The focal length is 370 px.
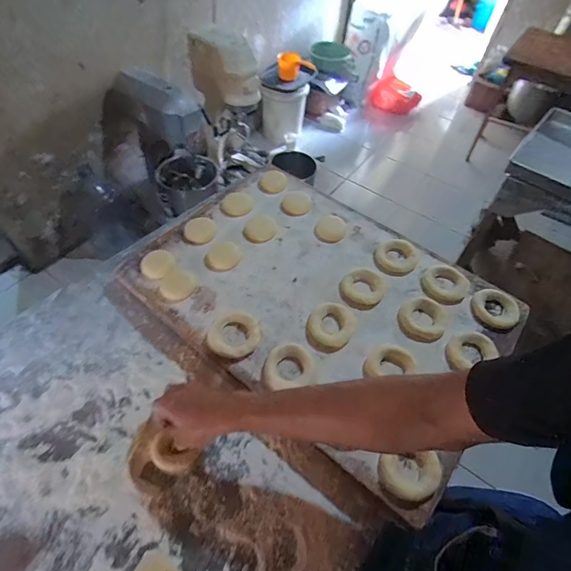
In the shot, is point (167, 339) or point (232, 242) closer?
point (167, 339)

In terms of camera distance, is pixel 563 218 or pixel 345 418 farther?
pixel 563 218

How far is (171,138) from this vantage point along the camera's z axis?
5.435 ft

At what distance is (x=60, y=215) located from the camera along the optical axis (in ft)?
5.632

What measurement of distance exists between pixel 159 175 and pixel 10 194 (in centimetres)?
62.5

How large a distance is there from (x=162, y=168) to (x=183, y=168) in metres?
0.099

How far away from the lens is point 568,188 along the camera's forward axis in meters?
1.267

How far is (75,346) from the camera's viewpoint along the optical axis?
0.595 metres

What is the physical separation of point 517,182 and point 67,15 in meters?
1.923

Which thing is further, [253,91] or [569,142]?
[253,91]

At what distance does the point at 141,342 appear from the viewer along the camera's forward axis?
0.606 metres

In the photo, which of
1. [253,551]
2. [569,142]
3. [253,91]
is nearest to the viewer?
[253,551]

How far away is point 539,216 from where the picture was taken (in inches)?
52.38

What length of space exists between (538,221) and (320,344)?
1219mm

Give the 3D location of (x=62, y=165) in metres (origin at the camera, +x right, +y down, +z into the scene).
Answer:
(-0.996, -0.538, 1.637)

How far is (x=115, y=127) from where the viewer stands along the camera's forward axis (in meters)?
1.750

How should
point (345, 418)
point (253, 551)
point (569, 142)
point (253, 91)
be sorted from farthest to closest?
point (253, 91) > point (569, 142) > point (253, 551) > point (345, 418)

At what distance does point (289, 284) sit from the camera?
2.103 feet

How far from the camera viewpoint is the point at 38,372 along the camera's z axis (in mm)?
565

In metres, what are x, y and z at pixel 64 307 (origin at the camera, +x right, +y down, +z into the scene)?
(-0.384, 0.038, 0.637)

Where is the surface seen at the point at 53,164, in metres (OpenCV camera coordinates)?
(-1.027, -0.534, 1.618)

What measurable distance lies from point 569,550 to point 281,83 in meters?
2.786

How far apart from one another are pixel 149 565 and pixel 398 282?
0.535m
